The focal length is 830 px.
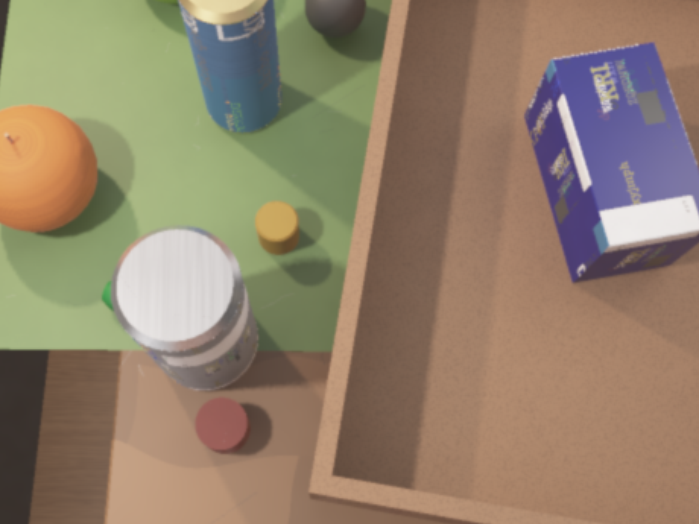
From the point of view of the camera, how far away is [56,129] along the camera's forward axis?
49.5 centimetres

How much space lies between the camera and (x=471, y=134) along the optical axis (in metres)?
0.57

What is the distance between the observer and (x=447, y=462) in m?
0.50

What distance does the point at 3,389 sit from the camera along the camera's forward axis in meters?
1.19

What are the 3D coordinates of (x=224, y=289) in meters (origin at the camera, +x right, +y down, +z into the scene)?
(-0.062, 0.014, 0.409)

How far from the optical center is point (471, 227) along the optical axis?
21.72 inches

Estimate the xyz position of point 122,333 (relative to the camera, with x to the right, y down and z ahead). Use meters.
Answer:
(-0.145, 0.046, 0.524)

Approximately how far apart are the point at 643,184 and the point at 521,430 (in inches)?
6.39

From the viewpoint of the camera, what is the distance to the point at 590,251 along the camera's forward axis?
1.647ft

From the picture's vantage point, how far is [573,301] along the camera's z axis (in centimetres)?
53.8

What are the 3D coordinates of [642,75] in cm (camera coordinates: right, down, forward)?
(17.5, -11.2, 51.0)

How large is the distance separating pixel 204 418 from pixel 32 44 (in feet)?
1.00

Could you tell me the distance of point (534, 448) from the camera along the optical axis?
50.7cm

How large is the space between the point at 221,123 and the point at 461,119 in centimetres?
16.4

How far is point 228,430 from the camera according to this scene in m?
0.48
